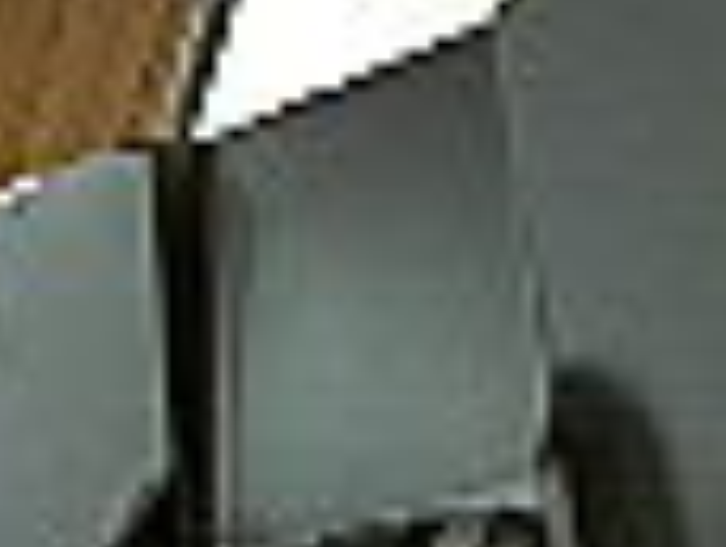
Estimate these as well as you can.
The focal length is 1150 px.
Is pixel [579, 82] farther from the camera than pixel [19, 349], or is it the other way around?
Of pixel [579, 82] and pixel [19, 349], the camera is farther from pixel [19, 349].
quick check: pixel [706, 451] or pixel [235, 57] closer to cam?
Out of pixel [706, 451] and pixel [235, 57], closest to the camera is pixel [706, 451].
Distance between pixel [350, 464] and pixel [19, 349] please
Measured in 3D, the distance from pixel [350, 464] to pixel [19, 349] is 190 mm.
